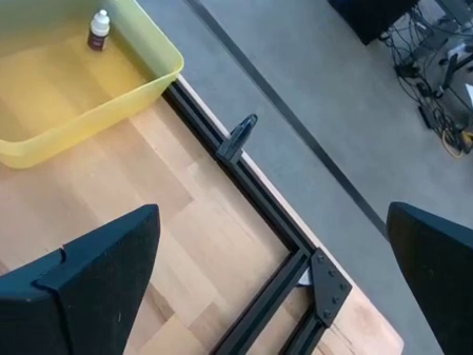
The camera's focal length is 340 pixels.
Q1. How far are the tips of the gripper jaws from the small bottle? Tell me briefly.
A1. Looks like 33.2 centimeters.

Q2. What's the along-axis gap between the gripper tips and the yellow bin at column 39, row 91? Tell me briefly.
A2. 23.3 centimeters or so.

Q3. How far laterally do the gripper fingers have to travel to be aligned with the yellow bin? Tell me briefly.
A3. I'd say 21.2 centimeters left.

